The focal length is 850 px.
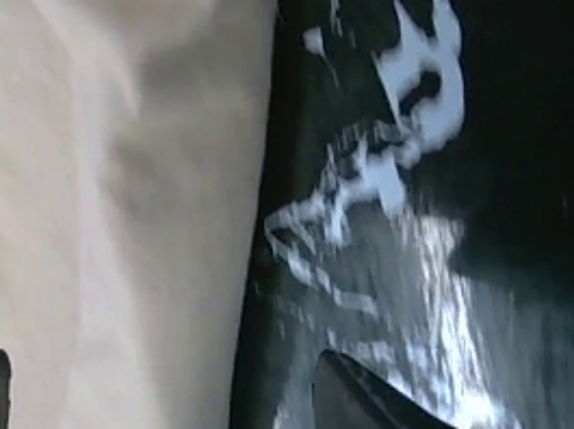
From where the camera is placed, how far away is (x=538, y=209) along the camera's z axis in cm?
15.7

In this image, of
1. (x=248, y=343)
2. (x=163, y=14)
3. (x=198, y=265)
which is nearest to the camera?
(x=163, y=14)

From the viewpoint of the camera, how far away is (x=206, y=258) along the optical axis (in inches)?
6.96

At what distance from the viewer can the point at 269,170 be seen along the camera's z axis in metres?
0.18

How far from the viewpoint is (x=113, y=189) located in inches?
6.61

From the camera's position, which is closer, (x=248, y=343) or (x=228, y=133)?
(x=228, y=133)

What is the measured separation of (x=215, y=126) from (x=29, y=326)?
107 mm

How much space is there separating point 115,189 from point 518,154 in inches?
2.97

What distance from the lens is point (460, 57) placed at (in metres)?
0.15

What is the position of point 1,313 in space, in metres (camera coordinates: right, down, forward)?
(-0.085, 0.029, 0.243)

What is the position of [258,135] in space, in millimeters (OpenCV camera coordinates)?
(-6, -16, 171)

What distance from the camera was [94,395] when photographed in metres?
0.21

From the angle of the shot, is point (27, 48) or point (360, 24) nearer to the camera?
point (360, 24)

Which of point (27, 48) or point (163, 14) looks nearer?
point (163, 14)

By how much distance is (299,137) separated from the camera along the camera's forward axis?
17.7 cm

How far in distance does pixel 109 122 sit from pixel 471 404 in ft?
0.30

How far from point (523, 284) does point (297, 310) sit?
51 mm

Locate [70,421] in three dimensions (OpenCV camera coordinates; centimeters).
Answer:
(-5.8, 5.6, 22.1)

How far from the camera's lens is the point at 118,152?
16.5 centimetres

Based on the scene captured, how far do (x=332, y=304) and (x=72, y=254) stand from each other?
0.07m

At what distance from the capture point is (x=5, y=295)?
24.0cm

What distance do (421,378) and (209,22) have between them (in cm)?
8.4

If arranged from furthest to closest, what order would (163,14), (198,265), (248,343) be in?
(248,343), (198,265), (163,14)
